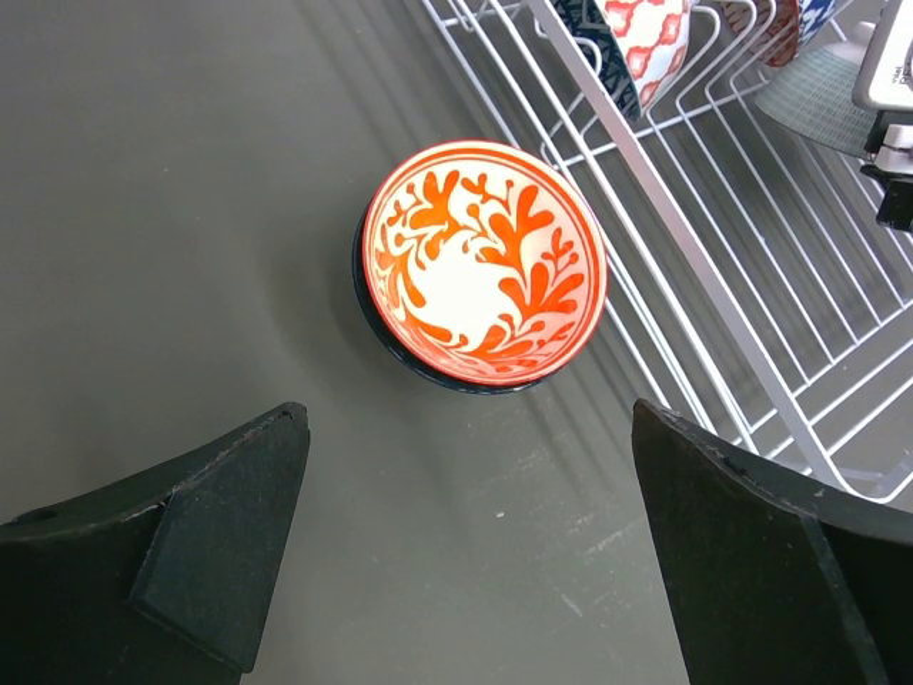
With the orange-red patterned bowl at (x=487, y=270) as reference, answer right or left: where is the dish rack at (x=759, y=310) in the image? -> right
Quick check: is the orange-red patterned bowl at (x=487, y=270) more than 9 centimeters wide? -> yes
